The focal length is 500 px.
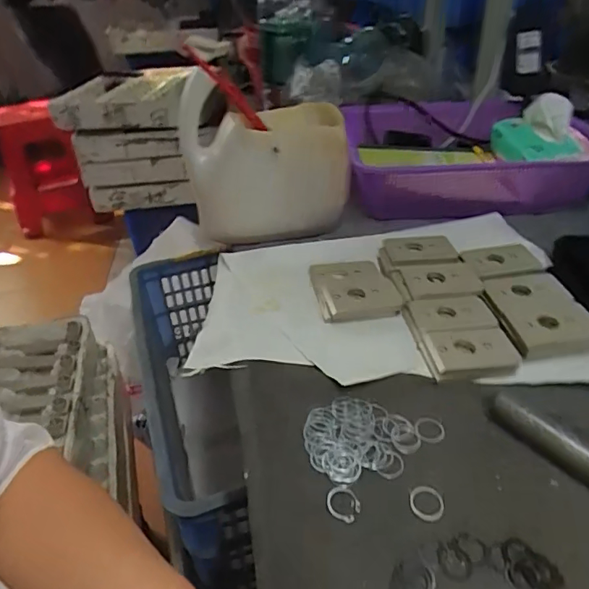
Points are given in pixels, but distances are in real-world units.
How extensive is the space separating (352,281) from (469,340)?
13.9 centimetres

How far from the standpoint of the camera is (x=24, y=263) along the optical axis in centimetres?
203.6

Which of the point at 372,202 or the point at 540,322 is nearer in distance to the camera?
the point at 540,322

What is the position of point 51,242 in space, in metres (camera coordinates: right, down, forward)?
(-0.969, -0.206, 1.983)

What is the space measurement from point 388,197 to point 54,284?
176.1cm

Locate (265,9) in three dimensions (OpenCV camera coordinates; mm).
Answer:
(-62, -599, 1048)

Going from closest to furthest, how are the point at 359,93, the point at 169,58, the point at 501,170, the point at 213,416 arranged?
the point at 501,170, the point at 213,416, the point at 359,93, the point at 169,58

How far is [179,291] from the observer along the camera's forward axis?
879 millimetres

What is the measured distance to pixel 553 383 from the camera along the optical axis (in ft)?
1.421

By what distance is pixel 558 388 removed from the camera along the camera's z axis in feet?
1.407

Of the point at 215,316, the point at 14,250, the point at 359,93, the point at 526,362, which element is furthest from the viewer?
the point at 14,250

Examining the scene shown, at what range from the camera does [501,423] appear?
39.0 centimetres

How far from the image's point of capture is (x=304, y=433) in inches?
15.78

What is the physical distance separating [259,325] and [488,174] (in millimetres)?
352

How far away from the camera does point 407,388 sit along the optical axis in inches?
17.27

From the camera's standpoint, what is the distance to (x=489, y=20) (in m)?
0.797

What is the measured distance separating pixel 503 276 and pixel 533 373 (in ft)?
0.397

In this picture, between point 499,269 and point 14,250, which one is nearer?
point 499,269

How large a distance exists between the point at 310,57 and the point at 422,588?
0.926 meters

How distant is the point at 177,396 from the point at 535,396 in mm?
683

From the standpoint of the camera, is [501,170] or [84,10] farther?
[84,10]

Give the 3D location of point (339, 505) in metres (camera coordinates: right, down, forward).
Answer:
(0.031, 0.148, 0.350)

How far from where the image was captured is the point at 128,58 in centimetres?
205.4
